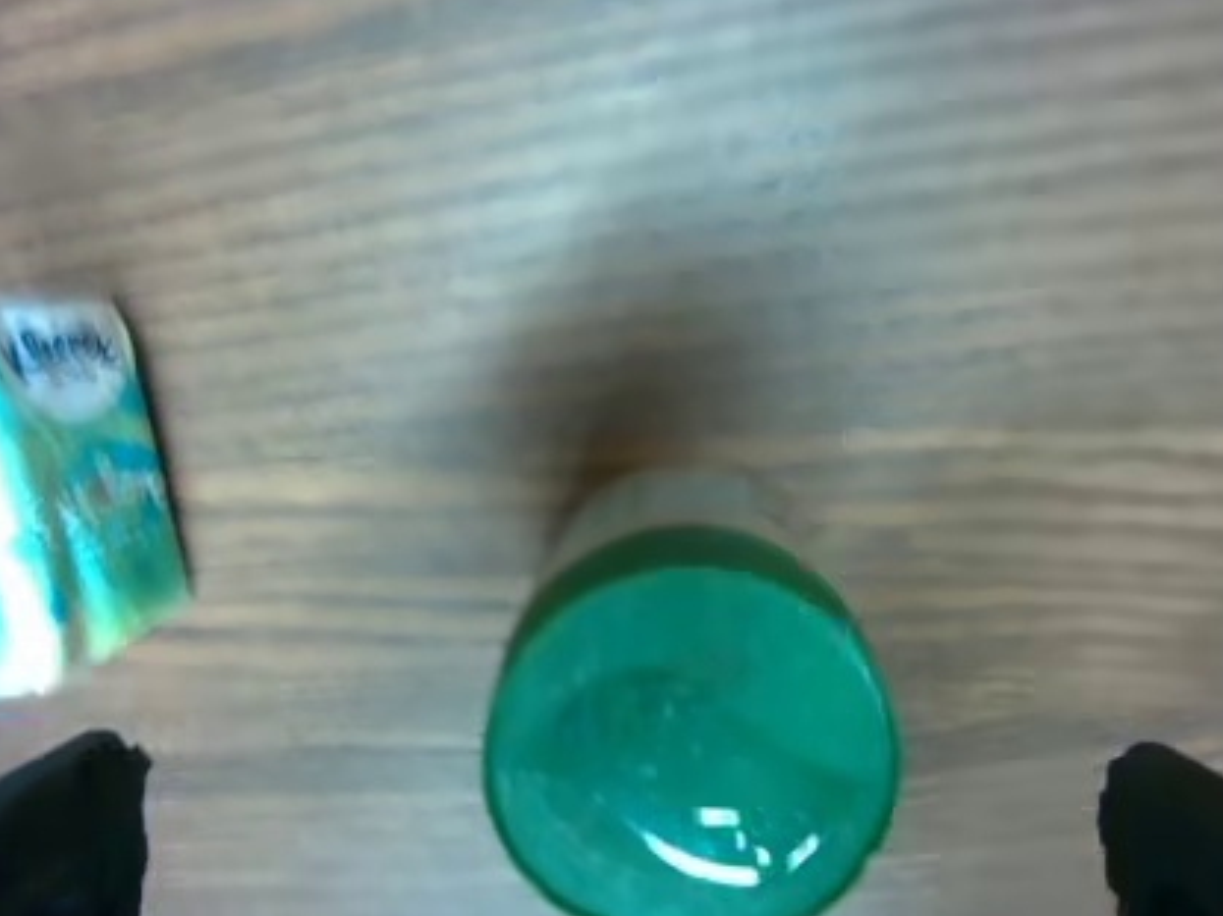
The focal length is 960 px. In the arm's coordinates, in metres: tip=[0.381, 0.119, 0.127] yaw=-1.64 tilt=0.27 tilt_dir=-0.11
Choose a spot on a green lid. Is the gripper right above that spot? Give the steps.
Green lid: pixel (694, 740)
Spot straight below the gripper: (645, 644)
Error right in the image ≈ 0.007 m
Error up in the image ≈ -0.014 m
Image right, in the arm's axes = (cos(yaw), sin(yaw)) = (cos(-1.64), sin(-1.64)) = (-0.069, -0.998)
Image up, in the arm's axes = (-sin(yaw), cos(yaw)) = (0.998, -0.069)
Move = error right × image right + error up × image up = 0.007 × (-0.069, -0.998) + (-0.014) × (0.998, -0.069) = (-0.014, -0.006) m
Goal = tip + move = (0.381, 0.119) + (-0.014, -0.006) = (0.367, 0.113) m
Distance to move = √((-0.014)² + (-0.006)²) = 0.015 m
Lined up (within 0.02 m)? 0.015 < 0.02, so yes
